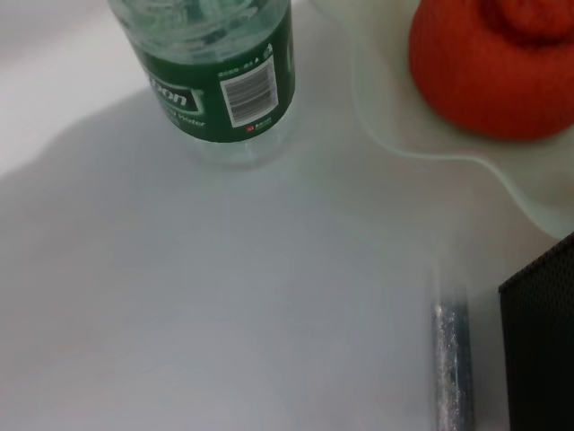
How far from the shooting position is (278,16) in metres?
0.176

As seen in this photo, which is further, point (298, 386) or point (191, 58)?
point (298, 386)

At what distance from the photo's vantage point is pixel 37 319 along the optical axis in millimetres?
228

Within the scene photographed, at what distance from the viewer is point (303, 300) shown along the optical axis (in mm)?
227

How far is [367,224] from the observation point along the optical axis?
9.37 inches

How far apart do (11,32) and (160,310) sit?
0.544 ft

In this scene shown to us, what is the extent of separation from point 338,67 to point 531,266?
0.131 meters

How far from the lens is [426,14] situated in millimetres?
230

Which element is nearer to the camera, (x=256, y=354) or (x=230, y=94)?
(x=230, y=94)

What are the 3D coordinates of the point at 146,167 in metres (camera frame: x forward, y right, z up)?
(0.250, -0.067, 0.023)

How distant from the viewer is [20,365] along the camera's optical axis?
8.72 inches

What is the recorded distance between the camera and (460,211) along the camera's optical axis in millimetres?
239

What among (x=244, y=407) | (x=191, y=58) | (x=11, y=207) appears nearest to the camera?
(x=191, y=58)

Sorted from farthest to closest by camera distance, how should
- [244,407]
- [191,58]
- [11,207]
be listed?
1. [11,207]
2. [244,407]
3. [191,58]

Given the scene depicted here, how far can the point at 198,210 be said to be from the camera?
0.242 m

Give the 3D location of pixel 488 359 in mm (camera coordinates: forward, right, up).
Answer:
(217, 77, -57)

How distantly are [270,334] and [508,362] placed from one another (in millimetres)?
94

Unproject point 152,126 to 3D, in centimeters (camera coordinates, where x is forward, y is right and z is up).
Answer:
(25.7, -6.6, 4.3)

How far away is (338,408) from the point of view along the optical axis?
0.213 m

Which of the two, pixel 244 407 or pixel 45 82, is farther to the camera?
pixel 45 82

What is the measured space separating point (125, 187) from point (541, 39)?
7.23 inches

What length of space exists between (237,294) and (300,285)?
0.027 metres
